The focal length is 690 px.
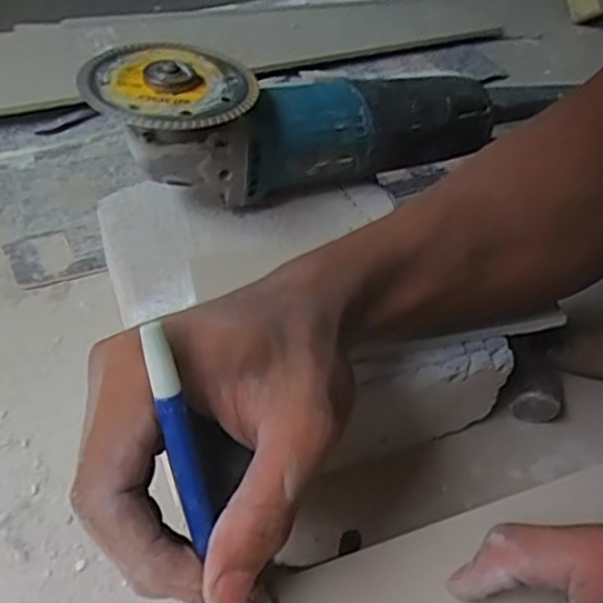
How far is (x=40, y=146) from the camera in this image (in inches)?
23.36

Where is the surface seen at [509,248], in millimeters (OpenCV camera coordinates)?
(102, -26, 341)

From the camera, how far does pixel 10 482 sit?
1.256ft

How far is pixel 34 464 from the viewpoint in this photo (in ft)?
1.280

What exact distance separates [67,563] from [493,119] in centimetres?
38.9

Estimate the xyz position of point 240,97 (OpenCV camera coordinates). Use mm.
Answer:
(-35, -116, 390)

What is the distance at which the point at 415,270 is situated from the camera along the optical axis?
0.315m

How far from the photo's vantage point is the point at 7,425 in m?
0.407

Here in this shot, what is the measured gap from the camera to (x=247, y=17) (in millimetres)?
788

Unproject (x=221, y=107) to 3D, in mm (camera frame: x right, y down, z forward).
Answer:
(-44, -107, 378)

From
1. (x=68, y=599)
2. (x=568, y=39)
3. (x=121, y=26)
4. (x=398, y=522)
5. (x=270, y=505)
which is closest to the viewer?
(x=270, y=505)

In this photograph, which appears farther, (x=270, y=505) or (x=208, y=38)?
(x=208, y=38)

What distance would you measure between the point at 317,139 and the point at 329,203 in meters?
0.054

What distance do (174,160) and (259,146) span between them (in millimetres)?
51

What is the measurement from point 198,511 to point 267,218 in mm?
253

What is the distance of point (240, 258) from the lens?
0.416 metres

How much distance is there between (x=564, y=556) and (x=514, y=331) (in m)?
0.162

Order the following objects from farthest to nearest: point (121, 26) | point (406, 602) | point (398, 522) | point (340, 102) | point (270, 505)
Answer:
1. point (121, 26)
2. point (340, 102)
3. point (398, 522)
4. point (406, 602)
5. point (270, 505)

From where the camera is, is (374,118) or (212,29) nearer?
(374,118)

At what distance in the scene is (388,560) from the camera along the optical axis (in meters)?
0.285

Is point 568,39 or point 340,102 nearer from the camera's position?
point 340,102

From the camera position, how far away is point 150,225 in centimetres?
43.5

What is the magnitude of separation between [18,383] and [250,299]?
0.233 metres
